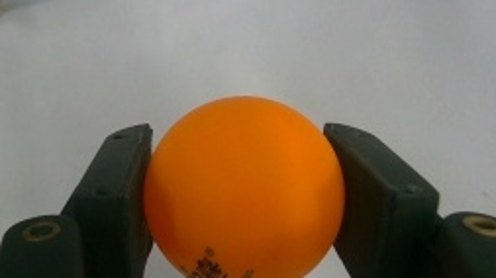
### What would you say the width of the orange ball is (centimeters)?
4.1 cm

